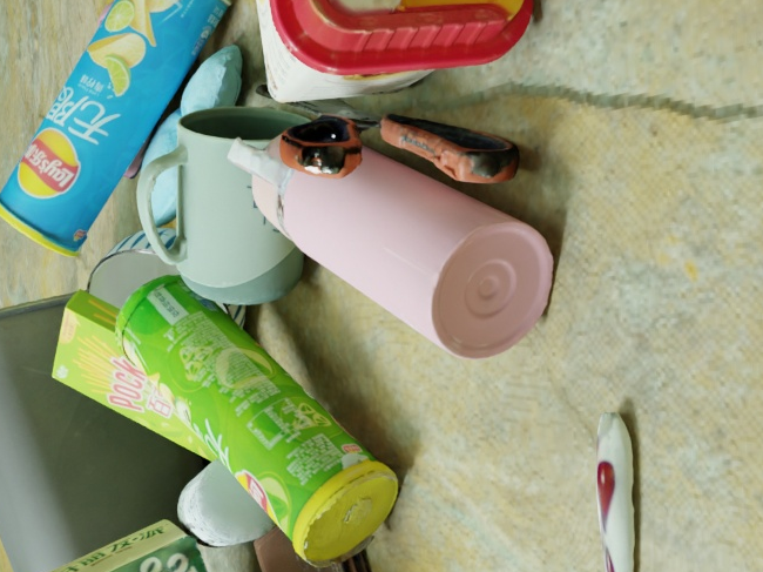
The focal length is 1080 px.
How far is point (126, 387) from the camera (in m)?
0.779
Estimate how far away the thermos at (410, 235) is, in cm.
54.0
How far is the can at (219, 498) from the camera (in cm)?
75.5
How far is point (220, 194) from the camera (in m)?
0.623
